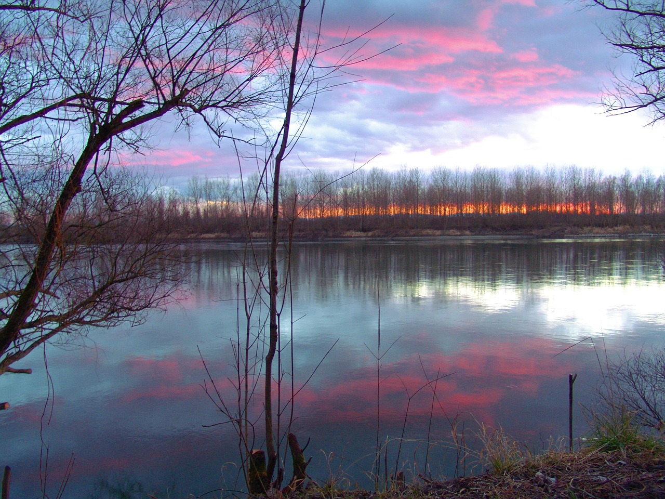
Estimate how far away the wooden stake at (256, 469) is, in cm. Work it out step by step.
Edge pixels: (256, 449), (258, 495)
Actual size ~ 36.0 cm
Size in the image = sqrt((258 - 256)**2 + (495 - 449)**2) = 46 px
Focal length ~ 450 px
Depth = focal length * actual size / size in the image = 450 * 36.0 / 46 = 352.2 cm
